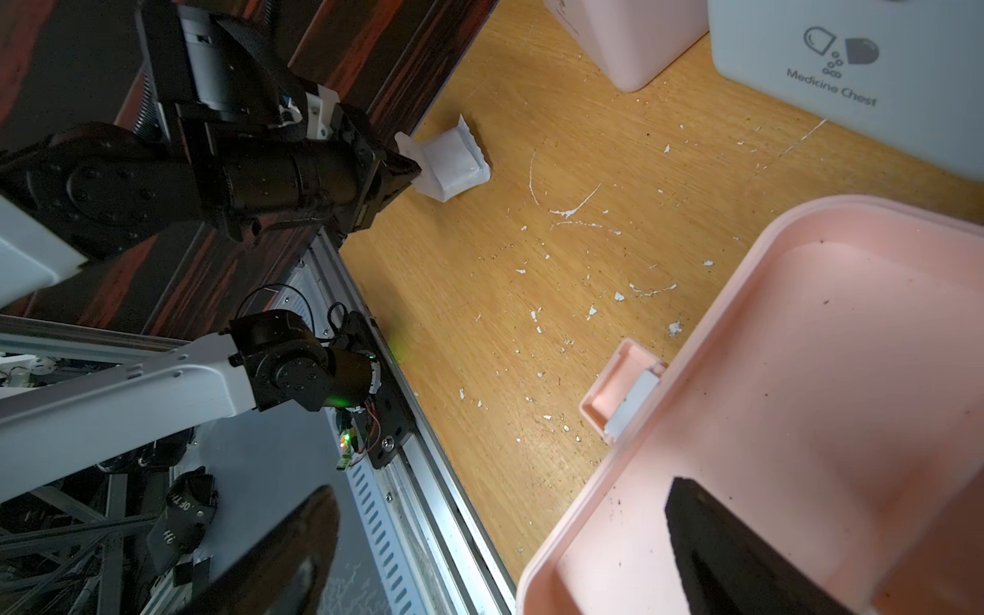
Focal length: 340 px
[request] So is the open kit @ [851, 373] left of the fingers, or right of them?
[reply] right
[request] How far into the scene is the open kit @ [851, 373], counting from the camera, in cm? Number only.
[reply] 13.2
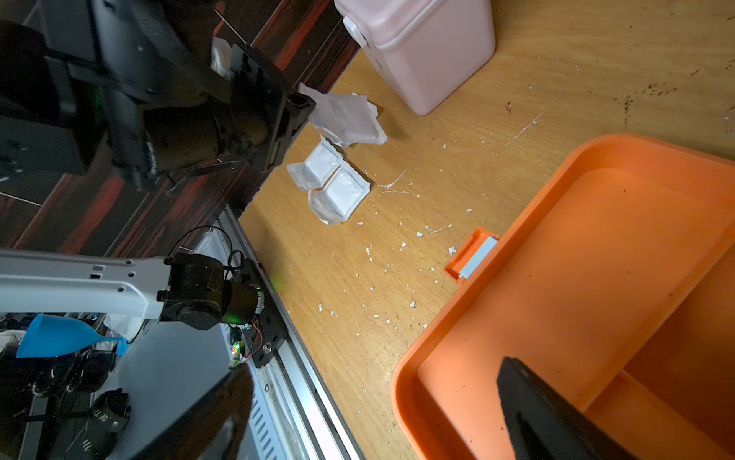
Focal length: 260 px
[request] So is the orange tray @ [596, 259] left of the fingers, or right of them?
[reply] right
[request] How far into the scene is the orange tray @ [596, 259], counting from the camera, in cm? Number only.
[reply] 15.9
